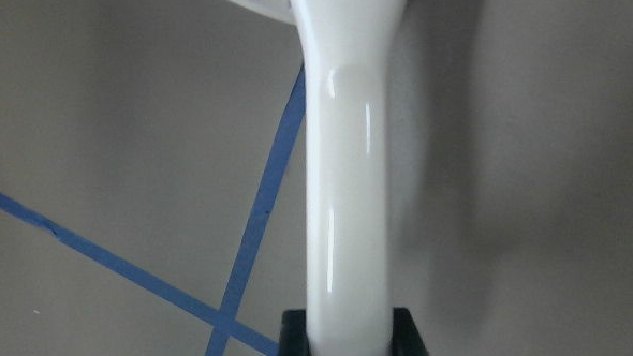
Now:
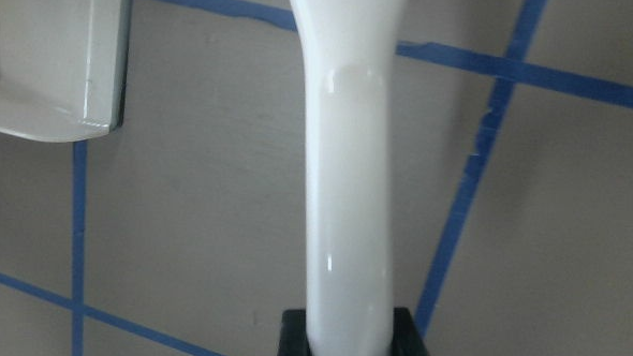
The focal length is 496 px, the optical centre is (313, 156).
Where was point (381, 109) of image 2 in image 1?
moved
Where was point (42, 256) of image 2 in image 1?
[191, 242]
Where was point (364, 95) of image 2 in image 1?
moved
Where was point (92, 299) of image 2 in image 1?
[250, 315]
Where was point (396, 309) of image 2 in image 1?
on the gripper
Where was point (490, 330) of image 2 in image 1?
out of view
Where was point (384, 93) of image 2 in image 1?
moved
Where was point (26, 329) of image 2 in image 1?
[132, 344]
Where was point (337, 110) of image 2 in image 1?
moved
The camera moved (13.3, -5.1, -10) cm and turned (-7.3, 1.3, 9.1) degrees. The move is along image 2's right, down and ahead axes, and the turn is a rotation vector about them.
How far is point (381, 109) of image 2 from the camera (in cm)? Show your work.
Match in image 1: it moved, so can't triangulate
Depth by eye ≈ 13.0 cm
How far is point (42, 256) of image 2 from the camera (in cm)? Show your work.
Match in image 1: (191, 242)
Lens distortion: small
With the camera's turn undone = (191, 242) rotated by (7.3, -1.3, -9.1) degrees = (191, 197)
Parallax in x = 191 - 42 = 149 px
Pixels from centre = 191 - 313 = -122 px
Depth = (focal length × move right - pixels from centre × move ahead) / parallax = (496 × 13.3 - (-122) × (-10)) / 149 = (6596.8 - 1220) / 149 = 5376.8 / 149 = 36.1 cm
